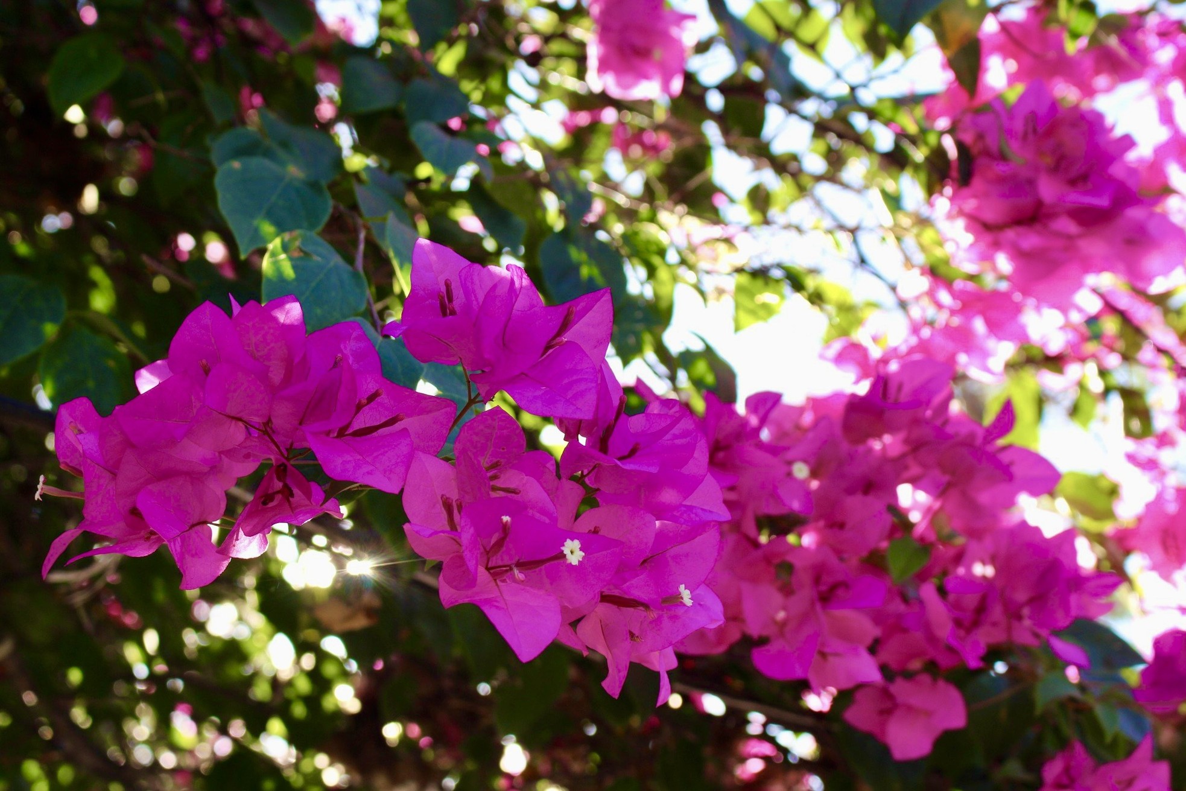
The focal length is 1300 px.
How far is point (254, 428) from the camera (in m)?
0.302
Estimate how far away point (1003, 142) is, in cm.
52.6
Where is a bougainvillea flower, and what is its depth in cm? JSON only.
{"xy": [907, 714], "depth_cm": 47.8}
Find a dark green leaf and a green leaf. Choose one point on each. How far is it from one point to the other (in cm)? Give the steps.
Dark green leaf: pixel (268, 201), depth ≈ 38.7 cm
Green leaf: pixel (281, 147), depth ≈ 45.4 cm
Difference in the image plane ≈ 3.1 cm
Depth difference = 45.4 − 38.7 = 6.7 cm
Distance = √(difference in the image plane² + depth difference²) = √(3.1² + 6.7²) = 7.4 cm
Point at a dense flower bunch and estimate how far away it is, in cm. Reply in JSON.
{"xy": [619, 498], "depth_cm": 32.0}
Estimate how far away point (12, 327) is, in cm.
42.2
